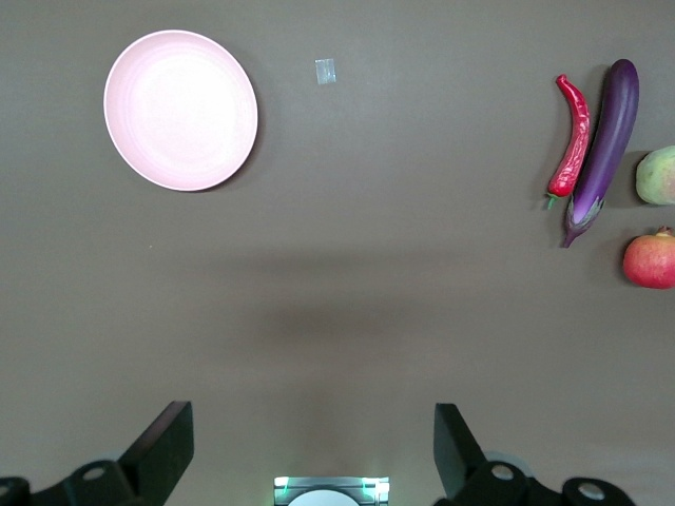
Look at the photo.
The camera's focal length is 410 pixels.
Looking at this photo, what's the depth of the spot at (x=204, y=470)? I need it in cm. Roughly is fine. 69 centimeters
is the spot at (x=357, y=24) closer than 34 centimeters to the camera no
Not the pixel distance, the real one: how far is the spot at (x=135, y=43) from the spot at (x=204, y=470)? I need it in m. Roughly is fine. 0.66 meters
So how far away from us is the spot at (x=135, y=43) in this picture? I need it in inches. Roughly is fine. 20 inches
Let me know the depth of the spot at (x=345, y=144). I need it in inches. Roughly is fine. 22 inches
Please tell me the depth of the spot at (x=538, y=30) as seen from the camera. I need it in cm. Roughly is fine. 53 centimeters
